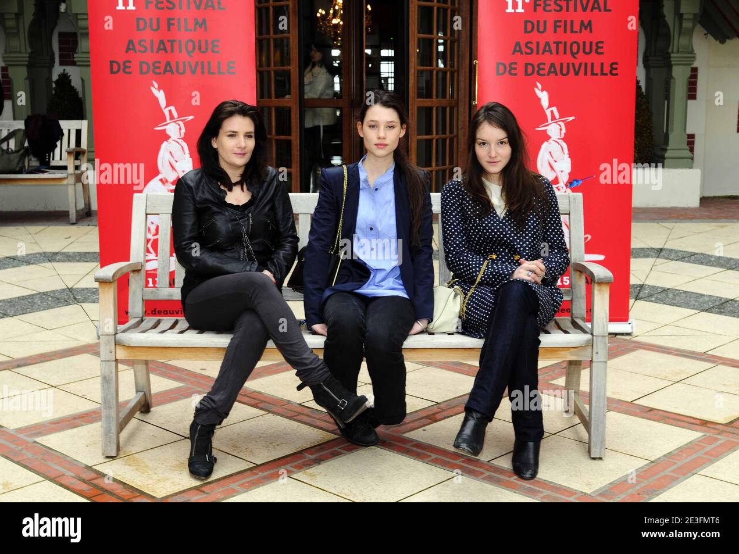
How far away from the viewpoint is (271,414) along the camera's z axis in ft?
13.7

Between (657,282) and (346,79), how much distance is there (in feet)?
15.3

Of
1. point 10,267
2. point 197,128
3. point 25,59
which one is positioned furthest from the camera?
point 25,59

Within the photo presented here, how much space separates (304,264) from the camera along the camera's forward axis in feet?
12.5

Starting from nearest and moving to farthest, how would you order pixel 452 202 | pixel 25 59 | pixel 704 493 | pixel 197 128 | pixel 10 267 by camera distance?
pixel 704 493, pixel 452 202, pixel 197 128, pixel 10 267, pixel 25 59

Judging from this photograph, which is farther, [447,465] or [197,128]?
[197,128]

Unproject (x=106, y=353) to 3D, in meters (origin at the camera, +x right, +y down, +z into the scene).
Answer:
(-1.04, 0.30, 3.60)

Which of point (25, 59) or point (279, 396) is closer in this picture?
point (279, 396)

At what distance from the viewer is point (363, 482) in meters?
3.38

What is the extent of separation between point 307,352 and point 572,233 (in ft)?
4.60

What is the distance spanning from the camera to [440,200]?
13.0ft

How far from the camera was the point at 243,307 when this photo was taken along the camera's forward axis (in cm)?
353

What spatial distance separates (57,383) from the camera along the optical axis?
4608 millimetres

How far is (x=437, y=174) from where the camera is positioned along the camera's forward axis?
8.71m

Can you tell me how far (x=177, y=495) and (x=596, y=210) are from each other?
3.09 m

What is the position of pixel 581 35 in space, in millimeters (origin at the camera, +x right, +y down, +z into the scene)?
(1191, -1354, 5092)

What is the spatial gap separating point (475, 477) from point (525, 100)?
253cm

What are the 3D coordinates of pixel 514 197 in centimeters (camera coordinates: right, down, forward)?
(61, -33, 378)

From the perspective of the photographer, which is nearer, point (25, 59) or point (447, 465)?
point (447, 465)

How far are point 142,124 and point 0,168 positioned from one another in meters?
5.57

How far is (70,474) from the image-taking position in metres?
3.46

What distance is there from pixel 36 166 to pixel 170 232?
7.06m

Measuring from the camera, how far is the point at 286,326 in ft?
11.4
